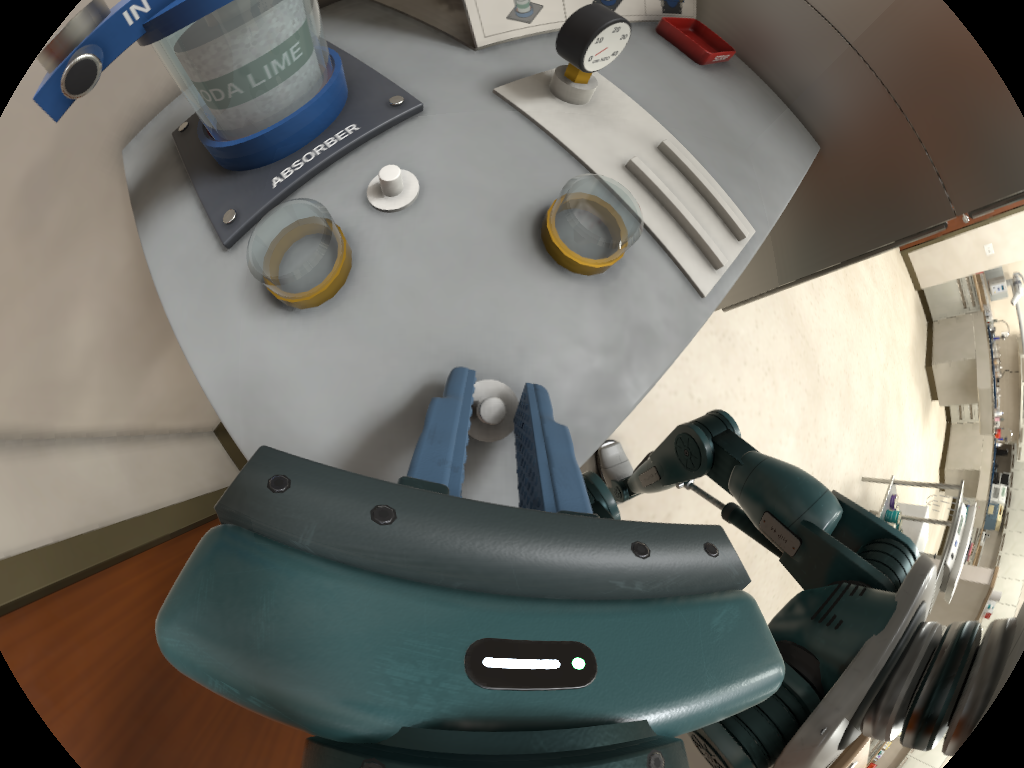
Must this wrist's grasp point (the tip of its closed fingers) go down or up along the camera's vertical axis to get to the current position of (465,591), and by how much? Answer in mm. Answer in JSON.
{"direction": "down", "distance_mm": 27}

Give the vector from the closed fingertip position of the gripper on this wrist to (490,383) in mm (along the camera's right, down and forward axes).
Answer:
(-3, -5, 12)

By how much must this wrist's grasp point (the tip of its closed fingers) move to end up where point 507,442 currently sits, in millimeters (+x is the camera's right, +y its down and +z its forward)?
(5, 23, 14)

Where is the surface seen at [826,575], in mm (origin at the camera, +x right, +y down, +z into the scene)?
(402, 245, 265)

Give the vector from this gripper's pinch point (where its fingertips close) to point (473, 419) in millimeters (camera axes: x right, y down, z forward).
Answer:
(-11, 12, 9)

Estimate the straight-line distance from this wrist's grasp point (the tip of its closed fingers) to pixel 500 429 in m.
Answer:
0.02

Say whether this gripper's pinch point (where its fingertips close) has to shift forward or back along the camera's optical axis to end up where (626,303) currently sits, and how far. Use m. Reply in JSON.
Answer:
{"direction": "forward", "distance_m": 0.032}

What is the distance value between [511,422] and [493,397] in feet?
0.07

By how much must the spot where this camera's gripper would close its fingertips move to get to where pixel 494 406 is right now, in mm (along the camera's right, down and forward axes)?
(0, 5, -4)

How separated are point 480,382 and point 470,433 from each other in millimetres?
24

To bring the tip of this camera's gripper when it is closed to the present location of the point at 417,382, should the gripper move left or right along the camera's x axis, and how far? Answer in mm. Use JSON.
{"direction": "left", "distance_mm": 38}

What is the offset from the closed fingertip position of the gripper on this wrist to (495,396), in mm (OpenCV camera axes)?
(-1, 1, 11)

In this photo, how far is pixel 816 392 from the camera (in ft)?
4.12

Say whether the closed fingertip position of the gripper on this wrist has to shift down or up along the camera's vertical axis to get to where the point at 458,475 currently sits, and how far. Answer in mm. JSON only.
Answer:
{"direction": "down", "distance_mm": 19}

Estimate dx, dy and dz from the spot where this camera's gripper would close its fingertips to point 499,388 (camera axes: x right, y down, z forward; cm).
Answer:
(0.1, -0.3, 1.2)

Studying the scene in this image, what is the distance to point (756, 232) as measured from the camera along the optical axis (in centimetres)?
21.5

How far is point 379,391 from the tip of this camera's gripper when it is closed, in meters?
0.06

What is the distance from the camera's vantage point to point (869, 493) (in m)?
1.36

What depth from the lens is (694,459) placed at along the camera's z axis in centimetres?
53.8

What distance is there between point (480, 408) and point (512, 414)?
22mm
